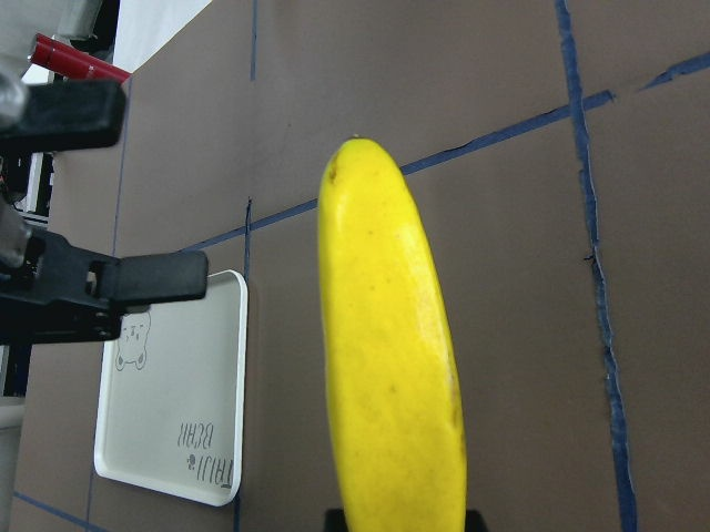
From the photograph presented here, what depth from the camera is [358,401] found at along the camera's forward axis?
0.412ft

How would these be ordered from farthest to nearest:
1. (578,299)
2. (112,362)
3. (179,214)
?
(112,362), (179,214), (578,299)

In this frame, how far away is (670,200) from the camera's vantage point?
1.052ft

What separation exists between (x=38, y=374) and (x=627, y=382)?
3.744ft

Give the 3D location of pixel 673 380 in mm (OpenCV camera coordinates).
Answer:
(189, 69, 304)

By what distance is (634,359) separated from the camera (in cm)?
32.0

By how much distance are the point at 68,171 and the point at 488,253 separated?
3.598ft

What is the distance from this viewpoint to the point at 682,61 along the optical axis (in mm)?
328

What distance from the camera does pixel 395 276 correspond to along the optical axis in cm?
13.4

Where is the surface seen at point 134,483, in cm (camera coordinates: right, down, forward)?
(-30.3, 30.1, 70.0)

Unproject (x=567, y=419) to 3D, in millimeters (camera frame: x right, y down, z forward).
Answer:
(140, 103, 341)

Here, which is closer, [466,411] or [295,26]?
[466,411]

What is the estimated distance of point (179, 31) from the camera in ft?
2.866

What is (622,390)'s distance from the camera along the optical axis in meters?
0.321

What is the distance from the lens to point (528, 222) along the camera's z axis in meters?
0.382

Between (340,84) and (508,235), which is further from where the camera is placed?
(340,84)

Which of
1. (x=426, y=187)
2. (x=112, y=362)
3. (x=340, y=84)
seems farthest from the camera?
(x=112, y=362)

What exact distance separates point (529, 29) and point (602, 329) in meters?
0.243

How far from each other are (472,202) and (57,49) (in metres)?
1.056

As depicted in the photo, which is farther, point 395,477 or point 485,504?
point 485,504

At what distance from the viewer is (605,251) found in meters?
0.342

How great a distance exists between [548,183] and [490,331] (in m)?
0.118

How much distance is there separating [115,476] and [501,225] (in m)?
0.672
